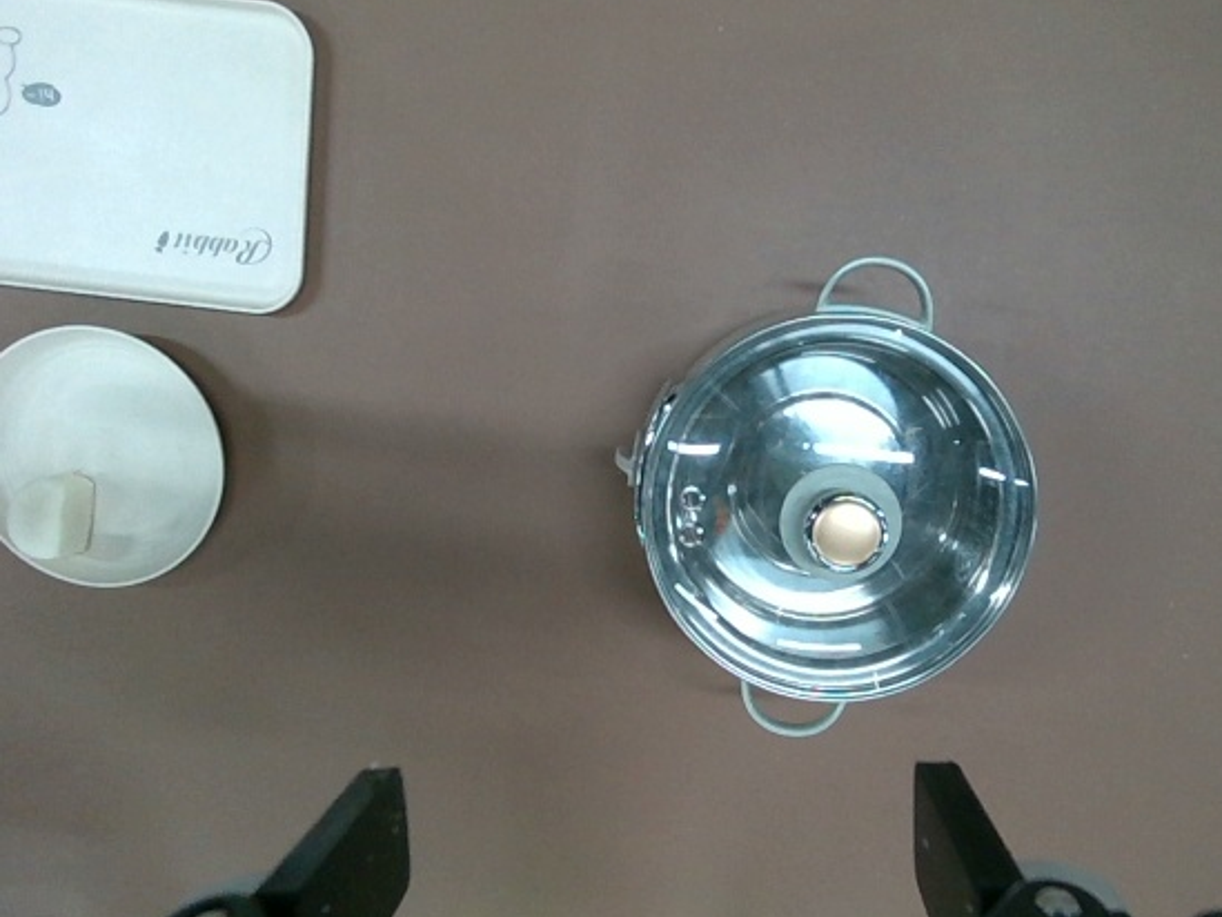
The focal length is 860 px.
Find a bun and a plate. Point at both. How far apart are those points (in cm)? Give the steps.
Bun: at (50, 517), depth ≈ 65.4 cm
Plate: at (145, 408), depth ≈ 65.5 cm
Gap in the image plane ≈ 11.1 cm
Depth gap = 65.5 − 65.4 = 0.1 cm
Straight-line distance = √(gap in the image plane² + depth gap²) = √(11.1² + 0.1²) = 11.1 cm
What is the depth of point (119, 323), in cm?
65.2
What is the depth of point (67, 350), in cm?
64.8
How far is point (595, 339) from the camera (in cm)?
64.4
